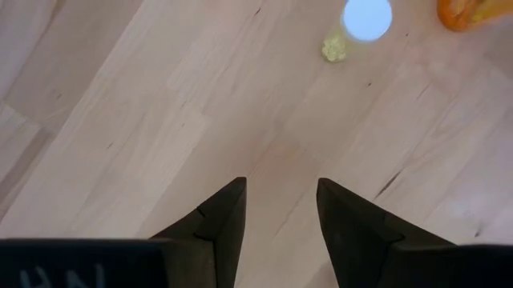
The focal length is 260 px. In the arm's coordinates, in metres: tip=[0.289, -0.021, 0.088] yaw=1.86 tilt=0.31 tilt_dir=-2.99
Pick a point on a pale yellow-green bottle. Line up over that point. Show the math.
Pale yellow-green bottle: at (364, 24)
Going straight down, the gripper lands at: (266, 165)
Error right in the picture ≈ 0.049 m
Error up in the picture ≈ 0.084 m
Picture right, in the arm's axes = (cos(yaw), sin(yaw)) = (cos(1.86), sin(1.86)) = (-0.285, 0.958)
Picture up, in the arm's axes = (-sin(yaw), cos(yaw)) = (-0.958, -0.285)
Move = error right × picture right + error up × picture up = 0.049 × (-0.285, 0.958) + 0.084 × (-0.958, -0.285) = (-0.094, 0.023) m
Target = tip + move = (0.289, -0.021) + (-0.094, 0.023) = (0.195, 0.002) m
Distance to move = √((-0.094)² + 0.023²) = 0.097 m
Lined up before the move (within 0.02 m)? 0.097 ≥ 0.02, so no
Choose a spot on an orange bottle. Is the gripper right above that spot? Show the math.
Orange bottle: at (462, 13)
Going straight down, the gripper lands at: (266, 165)
Error right in the picture ≈ 0.143 m
Error up in the picture ≈ 0.113 m
Picture right, in the arm's axes = (cos(yaw), sin(yaw)) = (cos(1.86), sin(1.86)) = (-0.285, 0.958)
Picture up, in the arm's axes = (-sin(yaw), cos(yaw)) = (-0.958, -0.285)
Move = error right × picture right + error up × picture up = 0.143 × (-0.285, 0.958) + 0.113 × (-0.958, -0.285) = (-0.149, 0.105) m
Target = tip + move = (0.289, -0.021) + (-0.149, 0.105) = (0.140, 0.084) m
Distance to move = √((-0.149)² + 0.105²) = 0.182 m
Lined up (within 0.02 m)? 0.182 ≥ 0.02, so no
